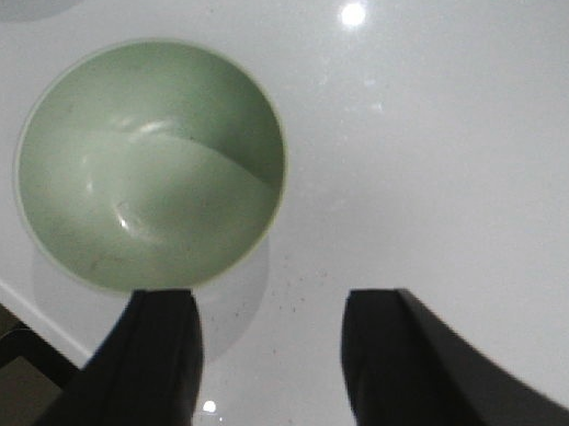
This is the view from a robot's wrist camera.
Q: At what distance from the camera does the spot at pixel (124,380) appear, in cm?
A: Around 8.5 centimeters.
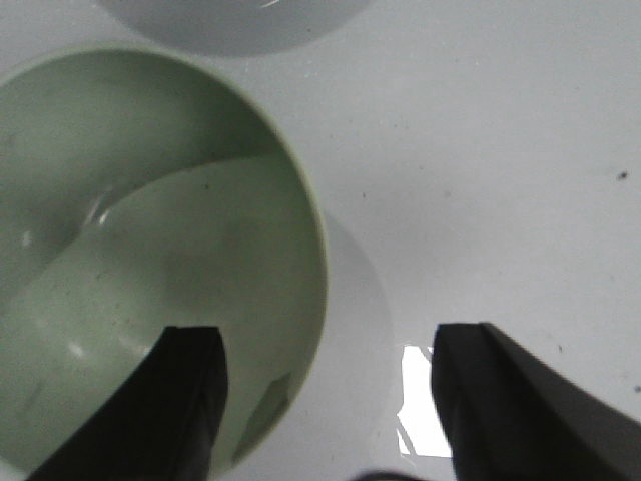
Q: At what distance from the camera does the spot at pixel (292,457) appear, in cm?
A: Around 20.4 centimeters.
